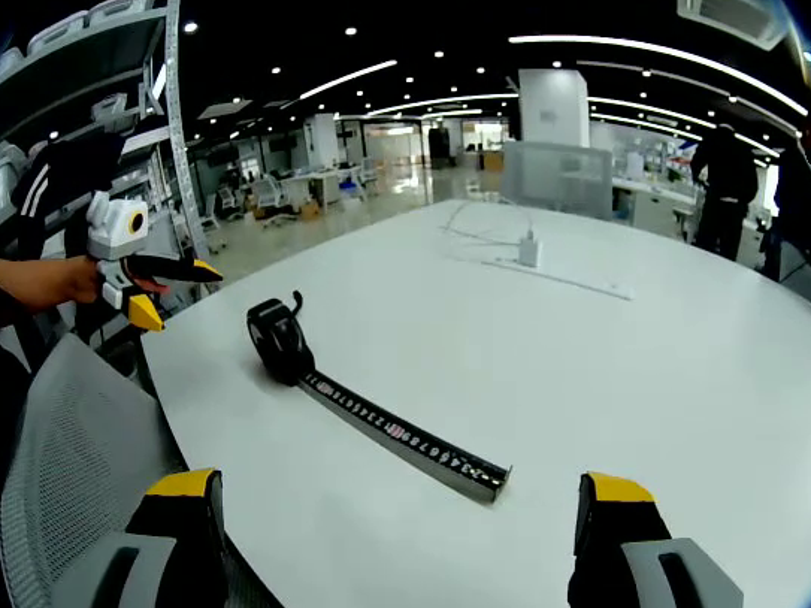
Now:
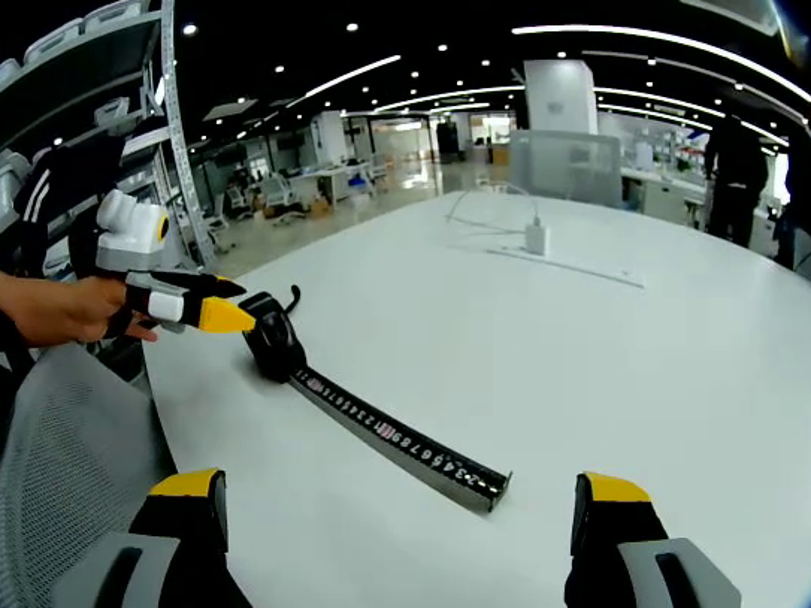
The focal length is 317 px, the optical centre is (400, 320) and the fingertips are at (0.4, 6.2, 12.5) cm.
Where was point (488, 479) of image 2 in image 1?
[491, 473]
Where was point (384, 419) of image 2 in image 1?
[394, 420]
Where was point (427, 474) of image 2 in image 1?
[435, 469]
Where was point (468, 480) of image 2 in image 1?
[473, 474]
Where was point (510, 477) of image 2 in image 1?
[510, 470]
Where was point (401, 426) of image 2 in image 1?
[410, 426]
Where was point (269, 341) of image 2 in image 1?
[281, 346]
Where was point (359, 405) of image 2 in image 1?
[369, 407]
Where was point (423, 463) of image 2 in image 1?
[431, 460]
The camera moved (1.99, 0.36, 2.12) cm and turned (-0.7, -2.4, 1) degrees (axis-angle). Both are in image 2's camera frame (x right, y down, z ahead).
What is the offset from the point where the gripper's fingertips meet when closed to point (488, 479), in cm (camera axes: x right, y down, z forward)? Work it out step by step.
Match in image 1: (491, 473)
Lens distortion: too large to triangulate
Depth by eye ≈ 18.6 cm
Right of the camera ≈ 5.8 cm
Down from the camera ≈ 10.5 cm
Offset = (right, down, depth) − fingertips = (5.8, 10.5, 18.6) − (0.4, 6.2, 12.5) = (5.4, 4.3, 6.1) cm
Between the fingers? no
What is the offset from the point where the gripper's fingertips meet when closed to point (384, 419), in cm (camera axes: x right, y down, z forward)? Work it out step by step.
Match in image 1: (394, 420)
Lens distortion: small
Corrected for the turn = (394, 420) rotated by (0.7, 2.4, -1) degrees = (409, 416)
Shift in x = 409 − 384 = 25 px
Pixels from centre = 409 − 400 = 9 px
Depth = (focal length × move right − pixels from centre × move ahead) / shift = (317 × 1.99 − 9 × 2.12) / 25 = (630.83 − 19.08) / 25 = 611.75 / 25 = 24.5 cm
Right of the camera ≈ -1.3 cm
Down from the camera ≈ 7.9 cm
Offset = (right, down, depth) − fingertips = (-1.3, 7.9, 24.5) − (0.4, 6.2, 12.5) = (-1.7, 1.7, 12.0) cm
Between the fingers? no
